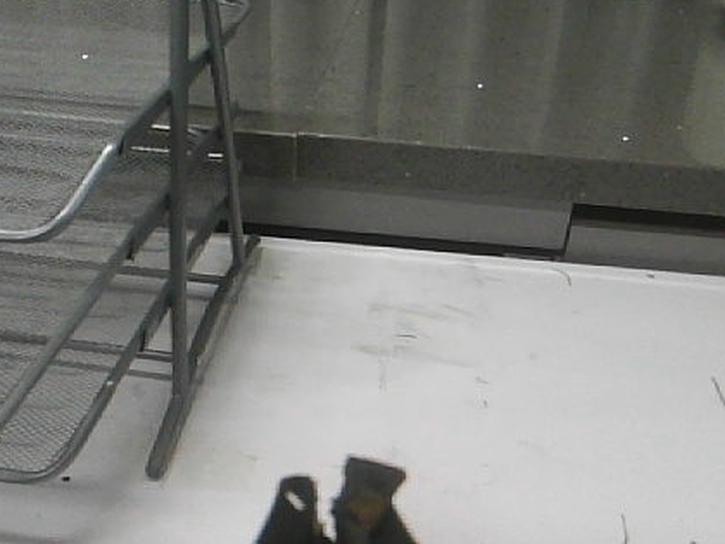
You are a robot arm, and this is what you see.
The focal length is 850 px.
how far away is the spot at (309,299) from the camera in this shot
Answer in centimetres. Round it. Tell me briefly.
The distance from the camera to the spot at (309,299) is 64 cm.
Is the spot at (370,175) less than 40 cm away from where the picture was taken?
No
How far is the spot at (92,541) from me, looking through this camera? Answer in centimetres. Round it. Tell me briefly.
The distance from the camera to the spot at (92,541) is 42 cm.
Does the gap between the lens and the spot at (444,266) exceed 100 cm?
No
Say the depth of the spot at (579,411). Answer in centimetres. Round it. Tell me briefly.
The depth of the spot at (579,411) is 54 cm.
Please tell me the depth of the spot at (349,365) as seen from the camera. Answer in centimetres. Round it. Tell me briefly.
From the lens, the spot at (349,365) is about 57 cm away.
